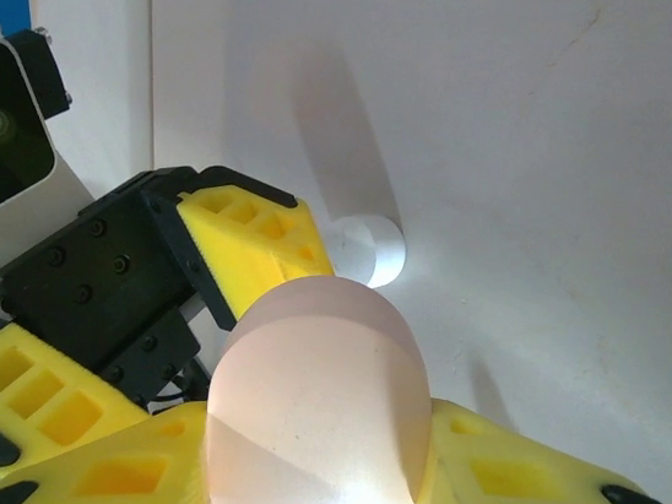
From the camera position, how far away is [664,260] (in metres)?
0.160

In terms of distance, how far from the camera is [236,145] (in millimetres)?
420

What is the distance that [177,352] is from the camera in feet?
0.603

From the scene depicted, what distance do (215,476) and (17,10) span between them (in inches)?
26.01

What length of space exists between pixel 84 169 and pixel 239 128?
0.346 meters

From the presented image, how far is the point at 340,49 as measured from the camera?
0.937 feet

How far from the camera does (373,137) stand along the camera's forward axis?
0.885 feet

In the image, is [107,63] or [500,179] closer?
[500,179]

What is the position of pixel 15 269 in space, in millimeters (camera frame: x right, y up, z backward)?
(-95, -5, -137)

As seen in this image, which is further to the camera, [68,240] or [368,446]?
[68,240]

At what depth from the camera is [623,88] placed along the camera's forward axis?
165 millimetres

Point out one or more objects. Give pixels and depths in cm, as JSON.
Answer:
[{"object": "case", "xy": [316, 417], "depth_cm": 8.0}]

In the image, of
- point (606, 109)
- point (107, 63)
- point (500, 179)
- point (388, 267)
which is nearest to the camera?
point (606, 109)

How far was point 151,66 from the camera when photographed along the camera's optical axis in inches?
24.07

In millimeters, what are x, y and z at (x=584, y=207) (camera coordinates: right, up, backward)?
(90, 16, -179)

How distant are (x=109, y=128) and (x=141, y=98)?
0.059m

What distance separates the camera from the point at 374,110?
0.267 metres

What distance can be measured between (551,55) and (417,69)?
0.070 m
